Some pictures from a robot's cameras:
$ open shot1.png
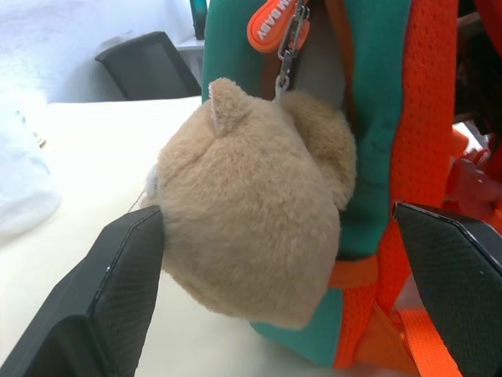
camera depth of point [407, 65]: 9.5 cm
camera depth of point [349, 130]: 10.9 cm
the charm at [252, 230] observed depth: 9.0 cm
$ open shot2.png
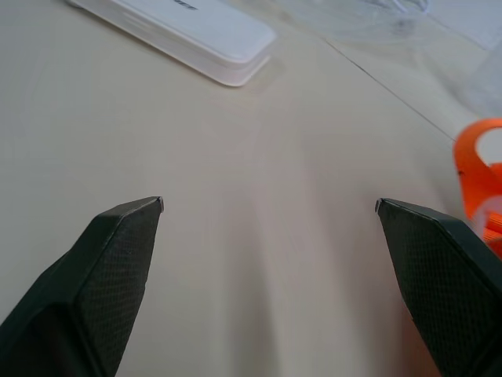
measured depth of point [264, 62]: 26.9 cm
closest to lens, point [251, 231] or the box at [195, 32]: point [251, 231]
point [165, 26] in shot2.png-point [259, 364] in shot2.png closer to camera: point [259, 364] in shot2.png
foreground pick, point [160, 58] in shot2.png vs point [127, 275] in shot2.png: point [127, 275] in shot2.png
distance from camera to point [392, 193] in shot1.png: 11.1 cm
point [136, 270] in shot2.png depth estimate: 7.9 cm
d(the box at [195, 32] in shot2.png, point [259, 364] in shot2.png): 21.1 cm
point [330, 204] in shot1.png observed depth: 10.0 cm
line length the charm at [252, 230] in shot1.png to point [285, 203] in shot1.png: 1.2 cm
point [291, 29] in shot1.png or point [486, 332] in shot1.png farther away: point [291, 29] in shot1.png
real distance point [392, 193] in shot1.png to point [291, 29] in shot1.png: 6.9 cm
